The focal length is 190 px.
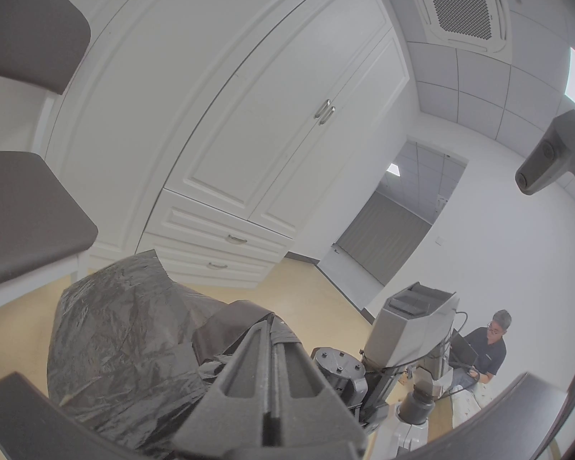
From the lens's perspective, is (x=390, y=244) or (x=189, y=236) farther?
(x=390, y=244)

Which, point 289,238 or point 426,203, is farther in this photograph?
point 426,203

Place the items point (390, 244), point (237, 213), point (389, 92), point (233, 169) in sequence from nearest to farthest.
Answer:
point (233, 169) → point (237, 213) → point (389, 92) → point (390, 244)

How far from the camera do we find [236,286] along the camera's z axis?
1087 mm

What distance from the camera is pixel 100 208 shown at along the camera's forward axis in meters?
0.43

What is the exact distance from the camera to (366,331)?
176.1cm

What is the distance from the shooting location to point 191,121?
0.47 metres

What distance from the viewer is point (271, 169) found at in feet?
2.49

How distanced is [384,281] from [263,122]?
565.3 centimetres

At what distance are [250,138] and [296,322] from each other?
44.99 inches

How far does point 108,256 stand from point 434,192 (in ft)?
18.25

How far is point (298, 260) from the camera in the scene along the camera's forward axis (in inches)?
96.54

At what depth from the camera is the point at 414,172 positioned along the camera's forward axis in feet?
12.86

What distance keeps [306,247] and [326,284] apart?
56.0 cm

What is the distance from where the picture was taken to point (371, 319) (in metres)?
2.05

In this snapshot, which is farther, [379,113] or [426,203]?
[426,203]

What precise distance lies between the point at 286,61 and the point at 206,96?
31.1cm

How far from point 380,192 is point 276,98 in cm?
657.3

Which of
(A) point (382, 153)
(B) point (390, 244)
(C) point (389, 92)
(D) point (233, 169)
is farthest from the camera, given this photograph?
(B) point (390, 244)

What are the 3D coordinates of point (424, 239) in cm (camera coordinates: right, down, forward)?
(161.1, 10.8, 192.3)

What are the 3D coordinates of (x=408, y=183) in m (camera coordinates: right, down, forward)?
(3.358, -1.268, 4.595)

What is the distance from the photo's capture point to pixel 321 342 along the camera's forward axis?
1.15 metres

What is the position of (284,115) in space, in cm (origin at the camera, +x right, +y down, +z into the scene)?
(-0.3, -43.9, 64.6)
